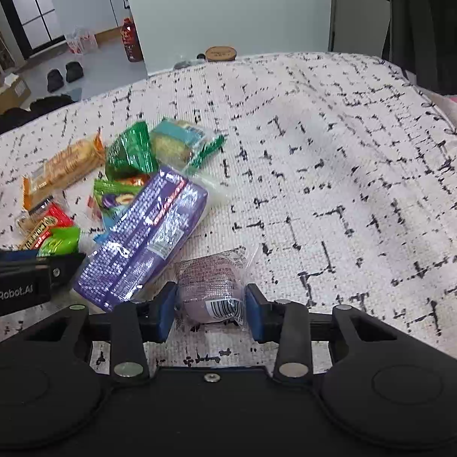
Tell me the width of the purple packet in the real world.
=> 4 centimeters.
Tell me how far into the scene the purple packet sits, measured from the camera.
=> 17 centimeters.
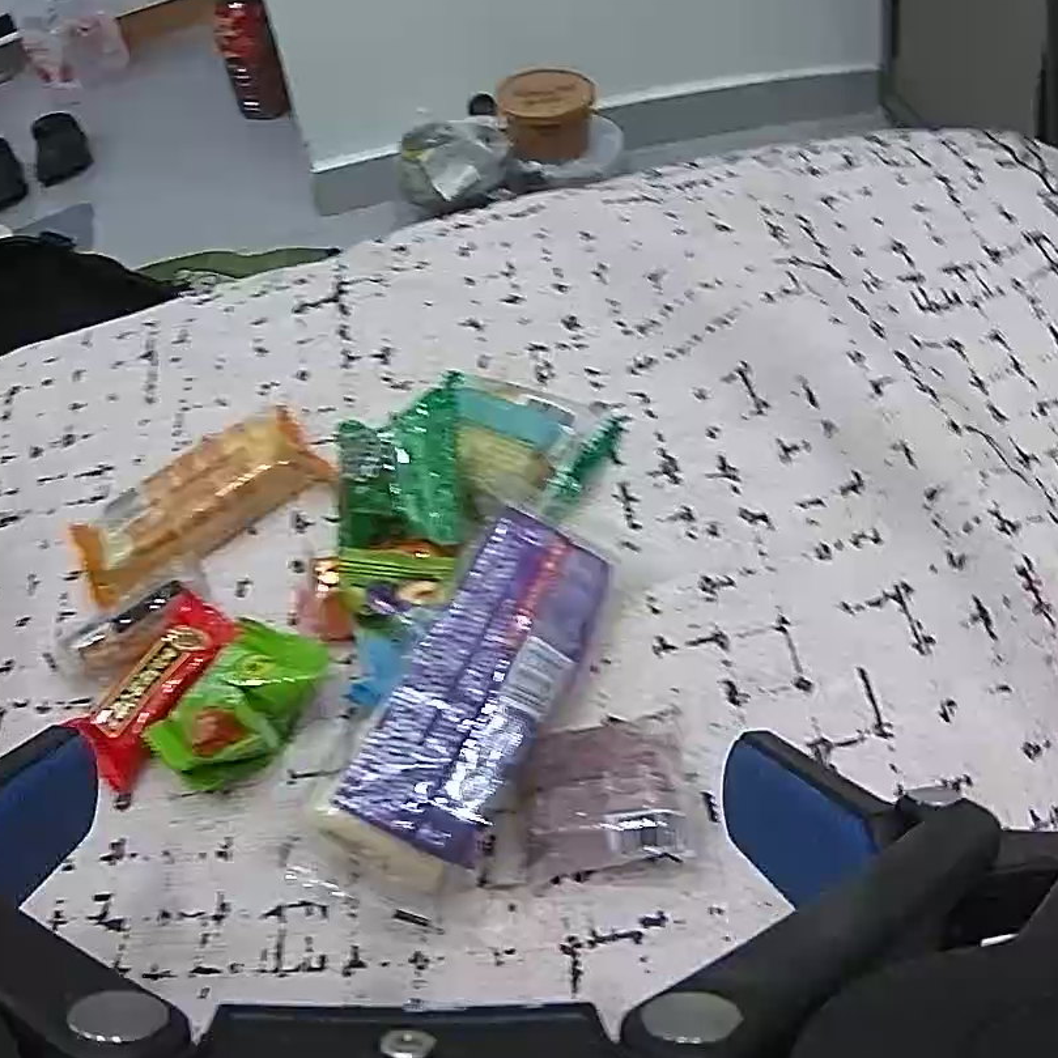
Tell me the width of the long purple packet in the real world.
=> 4 centimeters.
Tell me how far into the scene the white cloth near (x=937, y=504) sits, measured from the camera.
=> 27 centimeters.
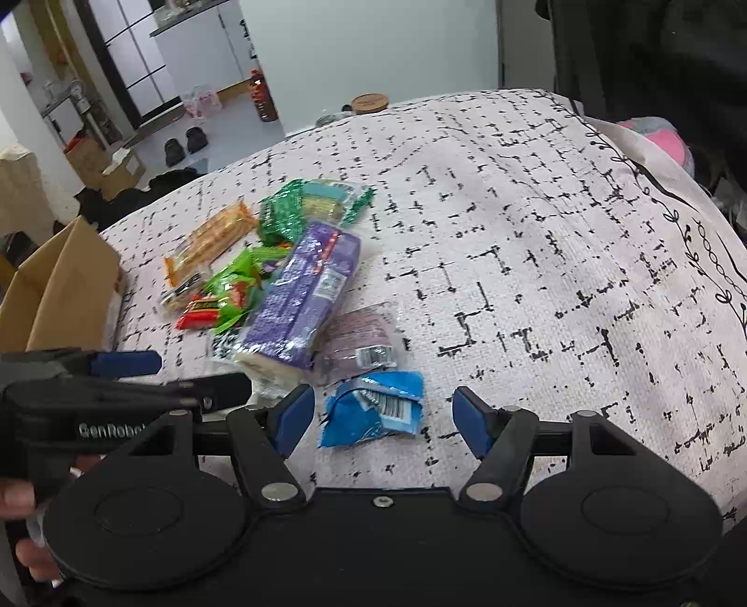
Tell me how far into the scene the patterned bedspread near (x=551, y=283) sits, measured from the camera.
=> 20 centimeters.
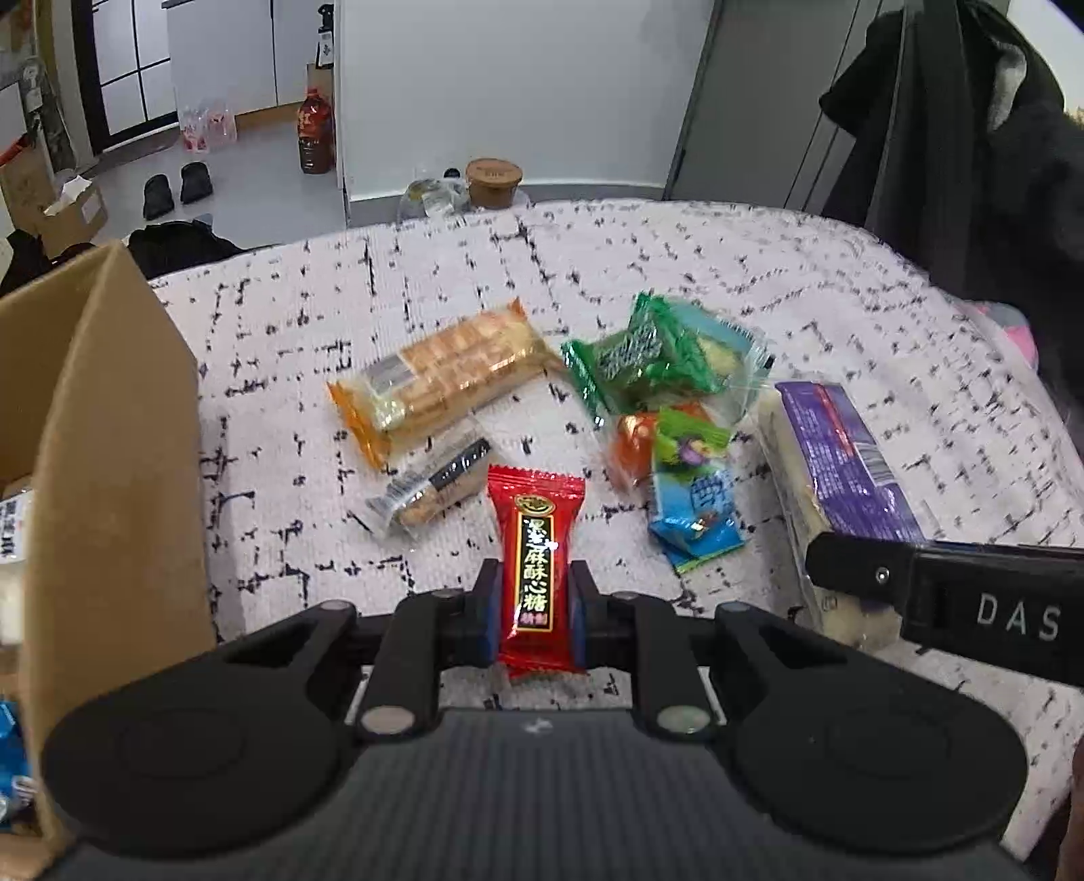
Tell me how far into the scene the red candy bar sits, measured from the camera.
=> 16 centimeters.
